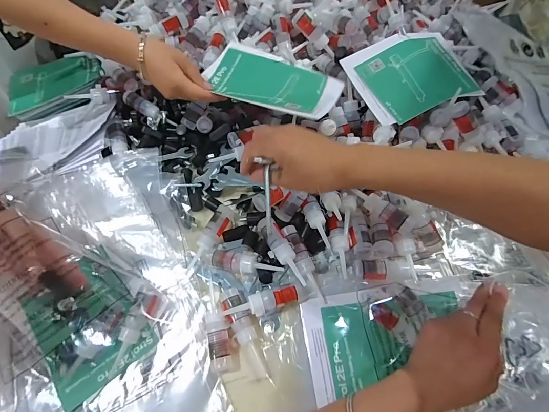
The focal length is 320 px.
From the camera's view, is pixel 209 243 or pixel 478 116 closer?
pixel 209 243

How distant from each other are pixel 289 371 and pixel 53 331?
28.7 centimetres

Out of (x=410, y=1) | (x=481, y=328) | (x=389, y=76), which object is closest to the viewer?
(x=481, y=328)

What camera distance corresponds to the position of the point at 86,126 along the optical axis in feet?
1.918

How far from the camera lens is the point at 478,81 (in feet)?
1.761

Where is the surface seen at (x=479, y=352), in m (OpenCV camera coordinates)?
(0.215, 0.153, 0.331)

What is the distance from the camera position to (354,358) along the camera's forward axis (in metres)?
0.384

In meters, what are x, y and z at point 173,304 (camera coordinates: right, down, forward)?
(-0.134, 0.131, 0.422)

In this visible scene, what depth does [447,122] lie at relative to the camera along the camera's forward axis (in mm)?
459

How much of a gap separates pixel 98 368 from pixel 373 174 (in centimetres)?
39.7

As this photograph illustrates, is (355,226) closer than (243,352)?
No

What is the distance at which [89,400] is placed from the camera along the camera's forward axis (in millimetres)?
378

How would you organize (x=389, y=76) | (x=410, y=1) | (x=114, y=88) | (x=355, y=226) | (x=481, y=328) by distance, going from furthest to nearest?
(x=410, y=1)
(x=114, y=88)
(x=389, y=76)
(x=355, y=226)
(x=481, y=328)

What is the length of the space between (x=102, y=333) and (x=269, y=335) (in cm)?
20.9

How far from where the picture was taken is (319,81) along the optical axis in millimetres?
509

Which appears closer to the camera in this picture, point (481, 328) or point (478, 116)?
point (481, 328)

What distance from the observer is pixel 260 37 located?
57.1 cm

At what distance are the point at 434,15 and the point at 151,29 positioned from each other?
1.746ft

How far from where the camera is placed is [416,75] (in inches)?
19.22

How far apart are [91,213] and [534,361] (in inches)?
24.69

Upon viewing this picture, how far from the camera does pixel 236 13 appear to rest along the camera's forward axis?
1.979 ft

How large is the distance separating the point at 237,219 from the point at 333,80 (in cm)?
27.3

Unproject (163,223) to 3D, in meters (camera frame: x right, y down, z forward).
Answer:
(-0.168, 0.027, 0.476)
